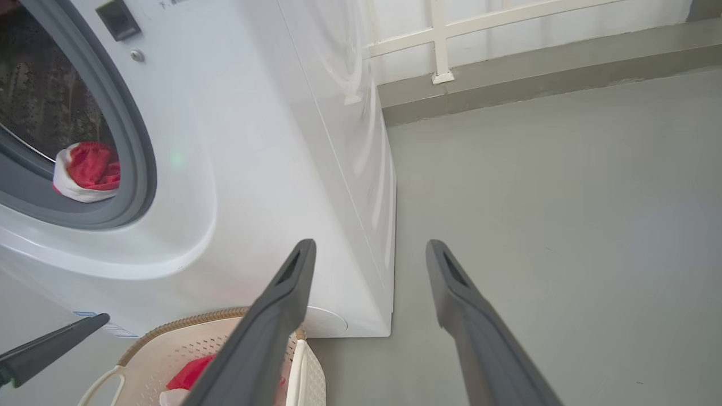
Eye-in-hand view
Q1. Say the depth of the spot at pixel [138, 363]. Roughly is fine.
A1. 38 centimetres.

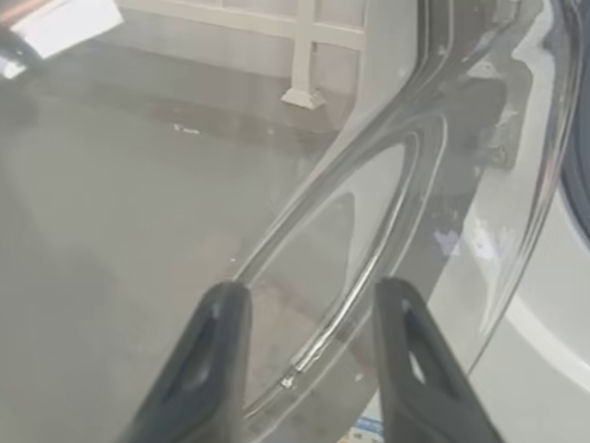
Q2. Say the depth of the spot at pixel [490, 384]. Roughly is fine.
A2. 54 centimetres.

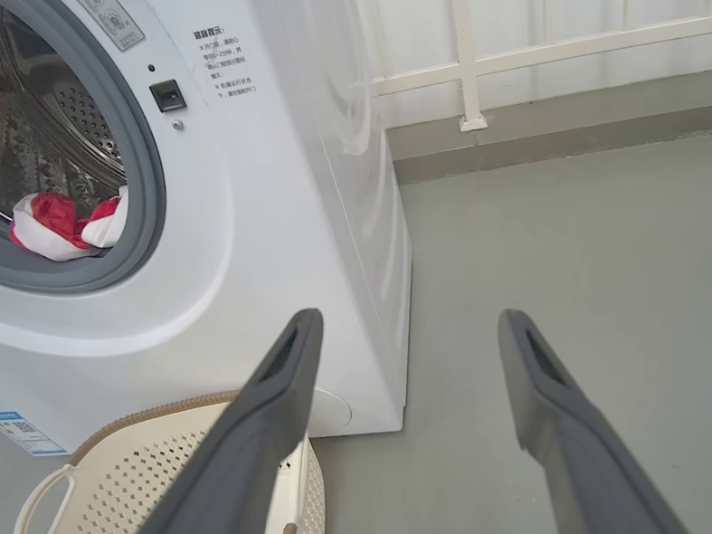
Q3. Say the depth of the spot at pixel [390, 229]. Roughly is fine.
A3. 69 centimetres.

